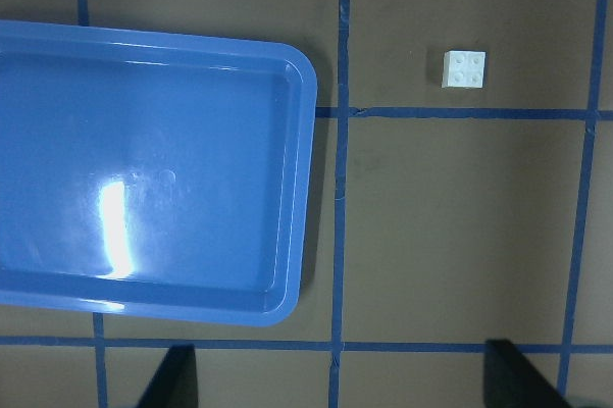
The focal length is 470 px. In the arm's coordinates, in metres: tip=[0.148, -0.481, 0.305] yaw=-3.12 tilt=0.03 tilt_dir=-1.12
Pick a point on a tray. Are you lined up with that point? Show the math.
Tray: at (142, 163)
Going straight down, the gripper lands at: (318, 212)
Offset right in the image ≈ -0.172 m
Offset up in the image ≈ 0.053 m
Image right, in the arm's axes = (cos(yaw), sin(yaw)) = (cos(-3.12), sin(-3.12)) = (-1.000, -0.022)
Image up, in the arm's axes = (-sin(yaw), cos(yaw)) = (0.022, -1.000)
Move = offset right · image right + offset up · image up = -0.172 · (-1.000, -0.022) + 0.053 · (0.022, -1.000) = (0.173, -0.049) m
Goal = tip + move = (0.148, -0.481) + (0.173, -0.049) = (0.321, -0.530) m
Length of the move = √(0.173² + (-0.049)²) = 0.180 m
Lined up (within 0.02 m)? 0.180 ≥ 0.02, so no
